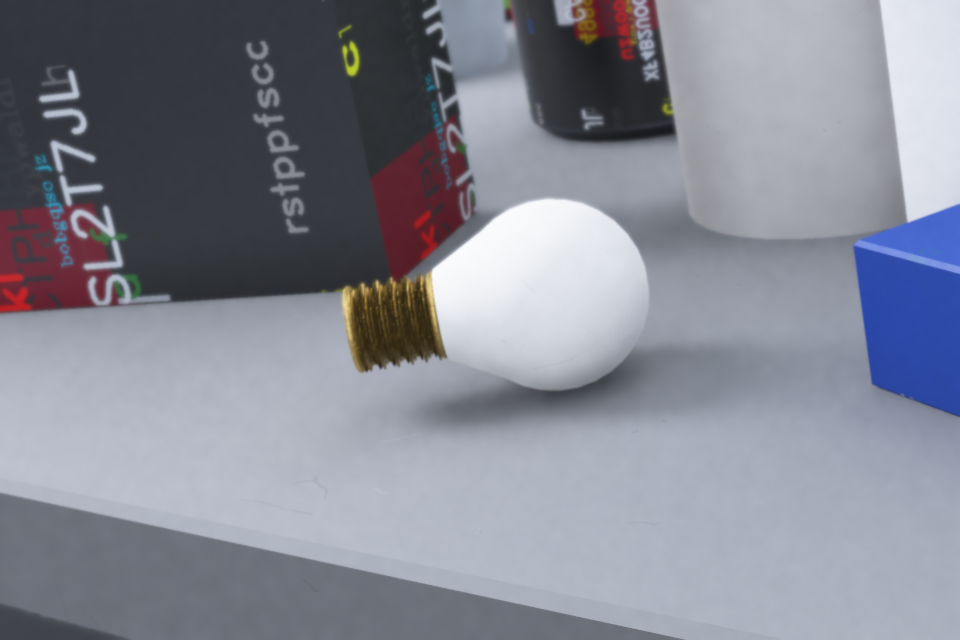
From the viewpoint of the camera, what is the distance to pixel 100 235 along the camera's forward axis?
47.0 cm

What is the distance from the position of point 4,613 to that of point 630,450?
6.701 ft

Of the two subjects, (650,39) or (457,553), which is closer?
(457,553)

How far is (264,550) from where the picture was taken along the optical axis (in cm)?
33.1

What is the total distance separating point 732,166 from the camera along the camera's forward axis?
43.1 cm

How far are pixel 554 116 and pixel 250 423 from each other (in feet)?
0.617

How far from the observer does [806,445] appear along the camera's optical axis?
1.063 ft

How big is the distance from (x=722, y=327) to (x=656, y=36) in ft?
0.510

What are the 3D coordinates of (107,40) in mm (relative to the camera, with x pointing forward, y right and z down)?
(450, -84, -63)

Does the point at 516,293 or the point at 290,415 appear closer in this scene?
the point at 516,293

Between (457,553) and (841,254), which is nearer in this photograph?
(457,553)

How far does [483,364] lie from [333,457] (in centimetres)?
3.2

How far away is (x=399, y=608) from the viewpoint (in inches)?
12.33

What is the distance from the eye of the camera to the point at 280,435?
1.227 feet

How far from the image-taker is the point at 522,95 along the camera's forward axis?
2.013ft

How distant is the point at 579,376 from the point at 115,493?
0.087 meters

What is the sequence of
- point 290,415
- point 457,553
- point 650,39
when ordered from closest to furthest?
point 457,553, point 290,415, point 650,39

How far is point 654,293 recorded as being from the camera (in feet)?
1.348

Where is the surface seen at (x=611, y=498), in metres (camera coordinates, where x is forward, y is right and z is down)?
(0.319, 0.021, 0.029)

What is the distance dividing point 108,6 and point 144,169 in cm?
3.8

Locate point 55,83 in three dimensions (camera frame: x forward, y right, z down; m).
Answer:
(0.459, -0.098, -0.055)

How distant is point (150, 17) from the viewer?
444mm

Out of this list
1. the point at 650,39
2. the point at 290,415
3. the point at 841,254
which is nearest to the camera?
the point at 290,415
